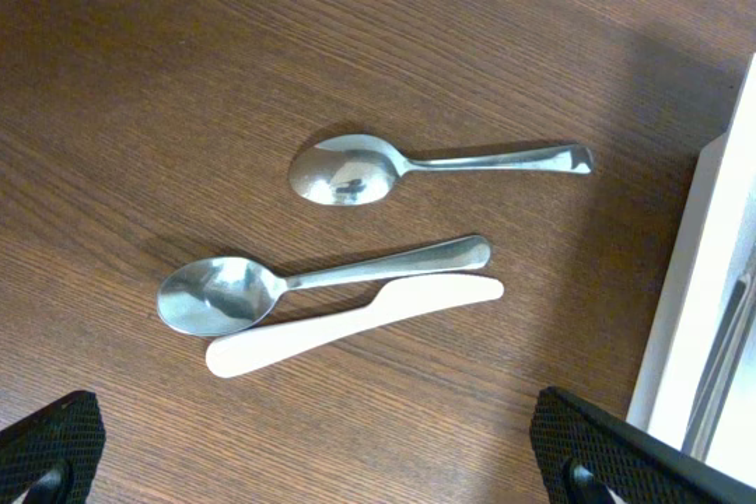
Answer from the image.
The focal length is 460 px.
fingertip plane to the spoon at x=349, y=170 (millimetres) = 189
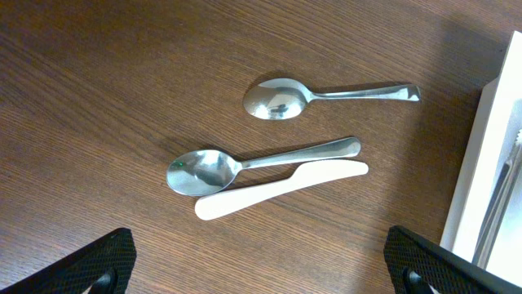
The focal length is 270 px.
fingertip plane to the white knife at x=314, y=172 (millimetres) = 156
